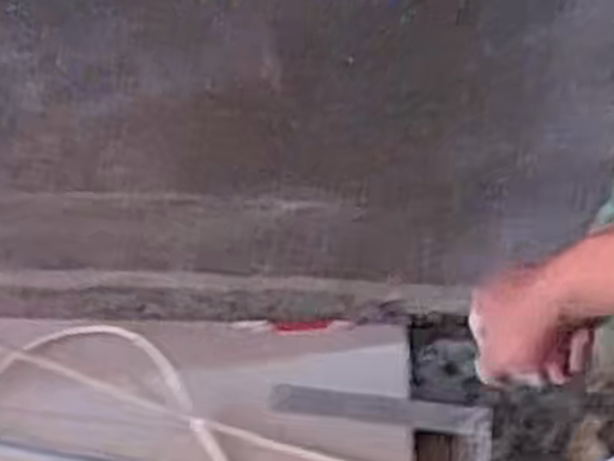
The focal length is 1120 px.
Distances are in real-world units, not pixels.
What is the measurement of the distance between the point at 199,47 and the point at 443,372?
700mm

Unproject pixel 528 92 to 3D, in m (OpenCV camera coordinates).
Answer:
(0.217, -0.135, 1.113)

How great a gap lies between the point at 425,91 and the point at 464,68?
54 millimetres

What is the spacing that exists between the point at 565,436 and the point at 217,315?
49.7 centimetres

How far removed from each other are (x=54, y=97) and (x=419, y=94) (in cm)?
36.4

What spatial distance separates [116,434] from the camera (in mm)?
1464

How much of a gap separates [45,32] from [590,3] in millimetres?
484

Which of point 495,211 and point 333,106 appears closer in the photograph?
point 333,106

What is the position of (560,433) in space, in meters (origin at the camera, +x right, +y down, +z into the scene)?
(0.341, 0.272, 1.516)

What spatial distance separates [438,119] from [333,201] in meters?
0.20

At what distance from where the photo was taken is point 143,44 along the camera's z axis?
1029 mm

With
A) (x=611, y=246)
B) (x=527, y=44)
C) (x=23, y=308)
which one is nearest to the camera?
(x=611, y=246)

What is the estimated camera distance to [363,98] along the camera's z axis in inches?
43.94

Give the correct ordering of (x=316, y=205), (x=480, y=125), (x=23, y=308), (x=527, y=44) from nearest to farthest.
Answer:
(x=527, y=44) → (x=480, y=125) → (x=316, y=205) → (x=23, y=308)

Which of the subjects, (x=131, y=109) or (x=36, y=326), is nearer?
(x=131, y=109)

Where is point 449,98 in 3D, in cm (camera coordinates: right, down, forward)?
(14.1, -13.1, 112.2)

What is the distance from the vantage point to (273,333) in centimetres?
156.1

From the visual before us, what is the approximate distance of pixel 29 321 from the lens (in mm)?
1547

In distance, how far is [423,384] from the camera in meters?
1.55

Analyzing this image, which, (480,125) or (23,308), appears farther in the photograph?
(23,308)

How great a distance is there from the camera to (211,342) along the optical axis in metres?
1.55

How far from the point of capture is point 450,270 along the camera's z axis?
1435 millimetres

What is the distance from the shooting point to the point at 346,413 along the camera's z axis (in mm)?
1515
